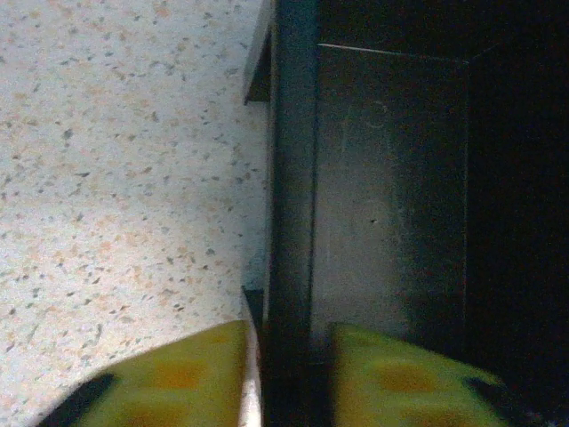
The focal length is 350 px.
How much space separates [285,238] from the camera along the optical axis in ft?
0.231

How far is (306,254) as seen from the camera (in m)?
0.071

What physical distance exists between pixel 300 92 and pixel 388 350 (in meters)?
0.056

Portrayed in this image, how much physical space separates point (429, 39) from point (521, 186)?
7.2 cm

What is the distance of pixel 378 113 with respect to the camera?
0.155 meters

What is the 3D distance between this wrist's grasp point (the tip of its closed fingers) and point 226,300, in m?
0.062

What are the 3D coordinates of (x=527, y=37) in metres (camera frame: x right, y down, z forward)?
(0.095, -0.068, 0.133)

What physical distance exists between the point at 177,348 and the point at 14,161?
111 mm

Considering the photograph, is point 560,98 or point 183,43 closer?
point 560,98

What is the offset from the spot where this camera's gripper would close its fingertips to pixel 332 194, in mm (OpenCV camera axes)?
(20, -42, 59)

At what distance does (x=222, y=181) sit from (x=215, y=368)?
94 millimetres

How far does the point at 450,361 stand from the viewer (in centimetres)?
6.8

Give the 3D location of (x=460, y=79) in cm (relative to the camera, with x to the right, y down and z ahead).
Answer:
(8.3, -6.3, 16.2)

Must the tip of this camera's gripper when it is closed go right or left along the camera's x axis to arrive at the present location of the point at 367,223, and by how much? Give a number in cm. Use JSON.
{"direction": "right", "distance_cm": 3.6}

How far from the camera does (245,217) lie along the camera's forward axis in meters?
0.150

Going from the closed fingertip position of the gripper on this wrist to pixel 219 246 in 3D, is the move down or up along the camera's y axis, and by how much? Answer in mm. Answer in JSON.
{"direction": "up", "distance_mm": 20}

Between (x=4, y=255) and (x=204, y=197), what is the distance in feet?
0.257

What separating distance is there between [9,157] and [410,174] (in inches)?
6.50

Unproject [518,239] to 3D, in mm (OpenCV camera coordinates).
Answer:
(94, 11, 138)

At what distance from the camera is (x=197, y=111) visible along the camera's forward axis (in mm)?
145

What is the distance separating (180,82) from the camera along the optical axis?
143 mm

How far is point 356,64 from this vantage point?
0.502 ft

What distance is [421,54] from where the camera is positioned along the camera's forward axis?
0.517ft
